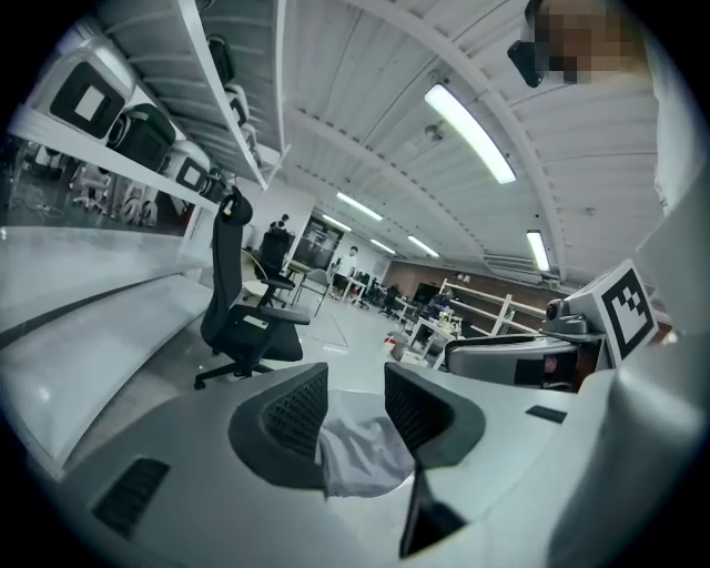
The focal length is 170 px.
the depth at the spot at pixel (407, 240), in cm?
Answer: approximately 461.5 centimetres
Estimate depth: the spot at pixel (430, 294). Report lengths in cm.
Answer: approximately 449.0 centimetres
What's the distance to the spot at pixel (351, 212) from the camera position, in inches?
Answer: approximately 173.4 inches
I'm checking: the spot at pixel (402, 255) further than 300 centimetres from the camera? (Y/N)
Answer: Y
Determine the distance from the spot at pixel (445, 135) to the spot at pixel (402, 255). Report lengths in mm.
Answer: approximately 3498 millimetres
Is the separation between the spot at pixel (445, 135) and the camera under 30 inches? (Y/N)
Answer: N
